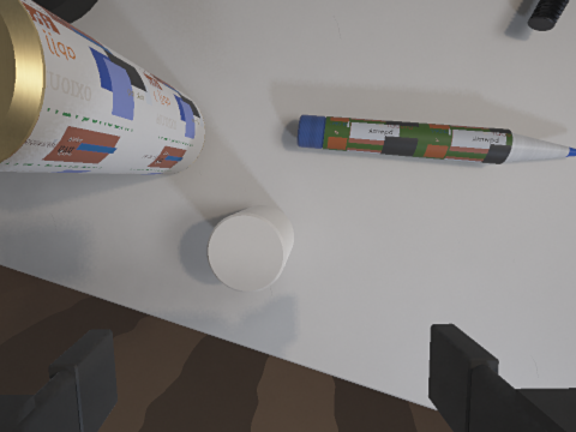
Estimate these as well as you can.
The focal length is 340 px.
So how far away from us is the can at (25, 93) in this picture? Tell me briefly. Estimated at 82 mm.
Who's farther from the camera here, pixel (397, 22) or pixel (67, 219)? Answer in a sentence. The farther one is pixel (67, 219).
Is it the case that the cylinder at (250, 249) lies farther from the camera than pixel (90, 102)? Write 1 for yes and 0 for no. 1
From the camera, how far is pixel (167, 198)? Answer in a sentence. It's about 219 mm away.
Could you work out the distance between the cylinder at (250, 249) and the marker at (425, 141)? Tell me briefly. Somewhere around 106 mm.
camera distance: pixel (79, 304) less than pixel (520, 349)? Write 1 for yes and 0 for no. 0
